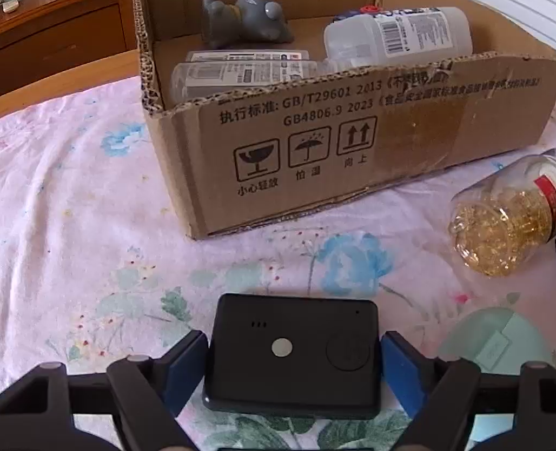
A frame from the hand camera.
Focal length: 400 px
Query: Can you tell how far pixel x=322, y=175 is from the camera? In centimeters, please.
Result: about 19.2 centimeters
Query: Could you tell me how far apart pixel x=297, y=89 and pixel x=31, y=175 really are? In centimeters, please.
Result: about 19.6 centimeters
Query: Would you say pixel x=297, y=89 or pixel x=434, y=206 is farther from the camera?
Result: pixel x=434, y=206
